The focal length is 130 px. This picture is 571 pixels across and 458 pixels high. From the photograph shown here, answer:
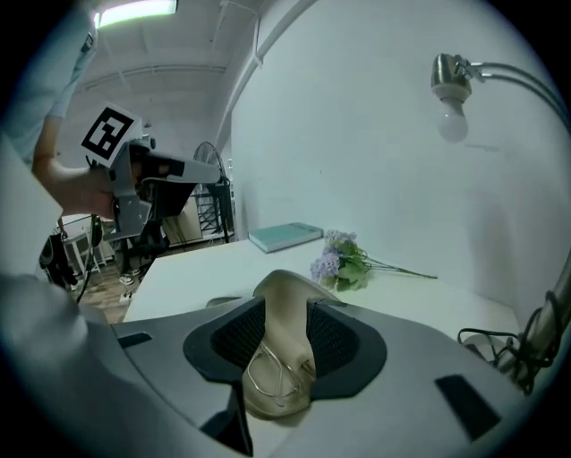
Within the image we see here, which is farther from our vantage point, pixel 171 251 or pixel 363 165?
pixel 171 251

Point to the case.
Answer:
(284, 308)

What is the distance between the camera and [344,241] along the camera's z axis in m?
0.249

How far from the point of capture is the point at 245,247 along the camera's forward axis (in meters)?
0.452

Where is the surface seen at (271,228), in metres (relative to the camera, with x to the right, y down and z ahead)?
(-0.058, -0.004, 0.563)

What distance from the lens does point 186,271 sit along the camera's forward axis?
1.010ft

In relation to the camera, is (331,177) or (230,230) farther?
(230,230)

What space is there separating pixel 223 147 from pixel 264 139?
258.7 centimetres

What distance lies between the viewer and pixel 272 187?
80.7 centimetres

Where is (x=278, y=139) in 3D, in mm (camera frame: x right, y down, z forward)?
(-37, -489, 661)

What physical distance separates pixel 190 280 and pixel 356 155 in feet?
1.808

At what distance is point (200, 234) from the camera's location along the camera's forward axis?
2566 millimetres

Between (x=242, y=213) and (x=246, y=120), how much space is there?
97.6 centimetres

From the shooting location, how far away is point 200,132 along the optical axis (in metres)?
2.963

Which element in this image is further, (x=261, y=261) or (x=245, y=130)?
(x=245, y=130)

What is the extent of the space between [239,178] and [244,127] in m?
0.552

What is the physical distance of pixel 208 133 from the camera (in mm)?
3072

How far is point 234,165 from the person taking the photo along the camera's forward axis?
160.7cm
